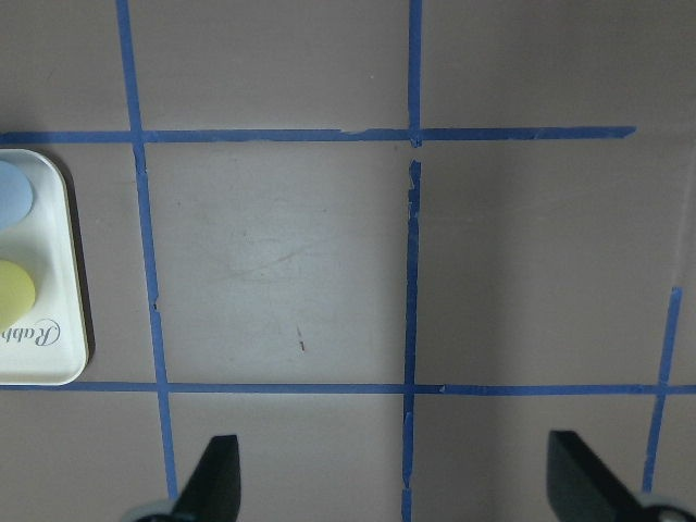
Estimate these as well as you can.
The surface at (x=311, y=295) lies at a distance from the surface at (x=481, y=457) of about 23.7 centimeters.
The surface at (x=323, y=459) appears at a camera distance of 50.9 centimeters.
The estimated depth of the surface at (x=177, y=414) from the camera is 50.0 centimeters.
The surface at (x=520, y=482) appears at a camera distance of 51.0 centimeters.
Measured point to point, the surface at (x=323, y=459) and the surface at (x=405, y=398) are 10.6 centimeters apart.
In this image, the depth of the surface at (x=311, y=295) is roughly 46.7 centimeters.
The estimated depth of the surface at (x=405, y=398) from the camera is 49.0 centimeters.
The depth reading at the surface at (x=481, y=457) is 50.4 centimeters.
